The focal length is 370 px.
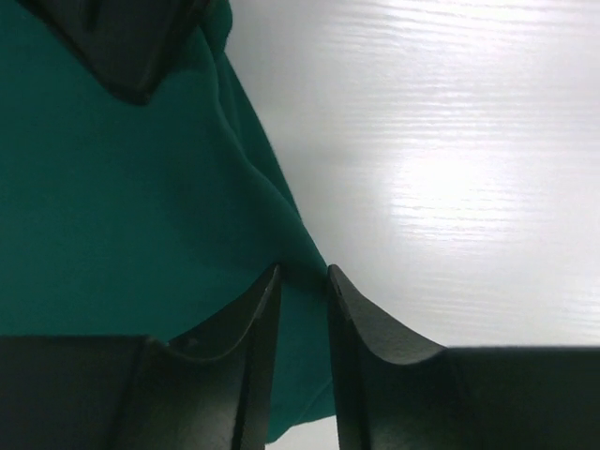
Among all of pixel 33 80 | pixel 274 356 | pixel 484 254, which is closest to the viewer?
pixel 274 356

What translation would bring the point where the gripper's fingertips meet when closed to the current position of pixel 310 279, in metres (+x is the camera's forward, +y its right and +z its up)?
(0.017, 0.003, -0.003)

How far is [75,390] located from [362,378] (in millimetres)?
47

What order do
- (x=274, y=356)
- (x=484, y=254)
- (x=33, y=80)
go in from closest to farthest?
(x=274, y=356)
(x=33, y=80)
(x=484, y=254)

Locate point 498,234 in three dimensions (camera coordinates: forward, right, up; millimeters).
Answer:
(193, 102, -4)

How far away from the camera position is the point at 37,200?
168mm

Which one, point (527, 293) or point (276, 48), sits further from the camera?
point (527, 293)

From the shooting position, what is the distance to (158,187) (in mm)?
165

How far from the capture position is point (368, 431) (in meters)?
0.064

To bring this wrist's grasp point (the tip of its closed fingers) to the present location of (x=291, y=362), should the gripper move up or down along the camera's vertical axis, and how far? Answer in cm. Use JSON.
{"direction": "down", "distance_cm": 4.4}

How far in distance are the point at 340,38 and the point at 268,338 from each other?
0.139 metres

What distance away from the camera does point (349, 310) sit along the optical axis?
0.322ft

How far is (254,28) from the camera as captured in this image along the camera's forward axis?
6.76 inches

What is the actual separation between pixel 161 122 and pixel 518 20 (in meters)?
0.163

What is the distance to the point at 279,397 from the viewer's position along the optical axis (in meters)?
0.178

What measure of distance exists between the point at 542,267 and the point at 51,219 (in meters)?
0.252

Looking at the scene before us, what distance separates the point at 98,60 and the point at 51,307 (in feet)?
0.435

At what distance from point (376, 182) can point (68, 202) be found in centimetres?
14.9

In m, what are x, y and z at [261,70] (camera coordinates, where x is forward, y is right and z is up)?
(0.178, -0.022, 0.077)

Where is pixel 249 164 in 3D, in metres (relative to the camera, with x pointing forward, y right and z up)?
(0.159, -0.025, 0.027)

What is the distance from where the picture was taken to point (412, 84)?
17.4cm

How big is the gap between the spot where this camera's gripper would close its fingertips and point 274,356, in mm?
35

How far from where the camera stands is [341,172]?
19.0cm

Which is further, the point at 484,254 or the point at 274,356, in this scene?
the point at 484,254

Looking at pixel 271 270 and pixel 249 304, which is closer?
pixel 249 304

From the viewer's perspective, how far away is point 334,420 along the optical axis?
244 millimetres

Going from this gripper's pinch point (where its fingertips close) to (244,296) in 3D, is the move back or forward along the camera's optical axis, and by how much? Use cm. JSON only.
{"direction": "back", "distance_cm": 3.9}
